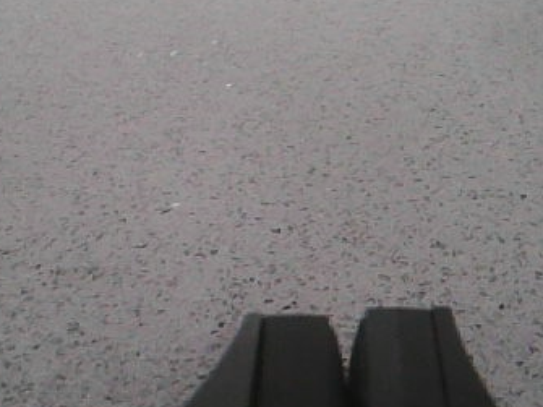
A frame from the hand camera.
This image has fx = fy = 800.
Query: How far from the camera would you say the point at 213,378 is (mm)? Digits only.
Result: 96
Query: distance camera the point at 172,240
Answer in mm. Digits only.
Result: 280
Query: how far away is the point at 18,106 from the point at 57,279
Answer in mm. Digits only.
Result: 143
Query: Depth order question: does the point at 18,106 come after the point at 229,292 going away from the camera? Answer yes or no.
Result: yes
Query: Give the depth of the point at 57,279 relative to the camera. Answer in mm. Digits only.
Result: 273
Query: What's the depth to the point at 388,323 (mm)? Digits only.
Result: 103
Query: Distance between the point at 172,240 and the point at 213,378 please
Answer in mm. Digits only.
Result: 186
